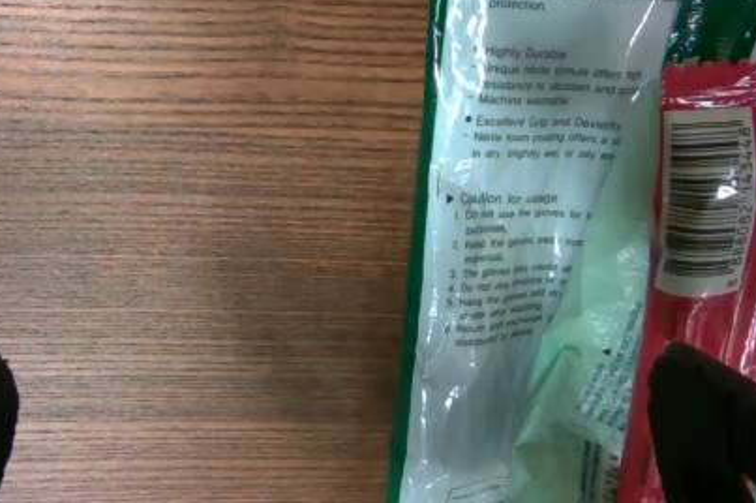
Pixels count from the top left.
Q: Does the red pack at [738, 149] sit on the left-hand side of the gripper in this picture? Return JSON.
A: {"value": false}
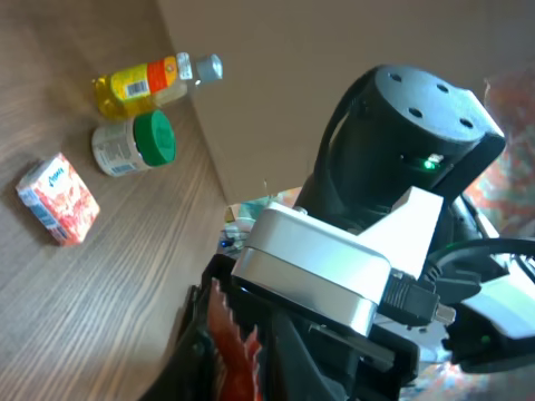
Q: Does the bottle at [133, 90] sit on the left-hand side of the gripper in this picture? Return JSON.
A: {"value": true}
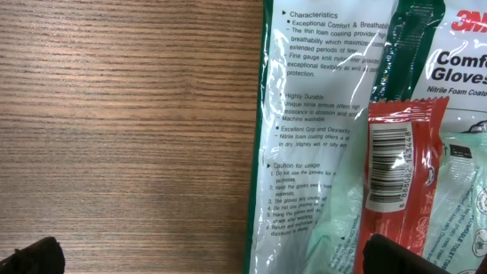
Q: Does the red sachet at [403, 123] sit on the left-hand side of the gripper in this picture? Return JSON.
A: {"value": false}
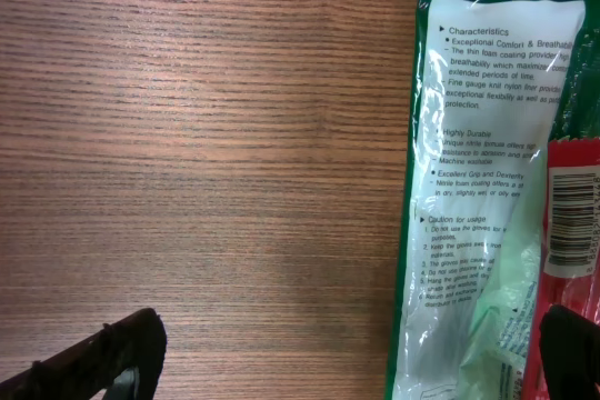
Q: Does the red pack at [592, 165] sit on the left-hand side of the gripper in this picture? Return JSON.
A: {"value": false}
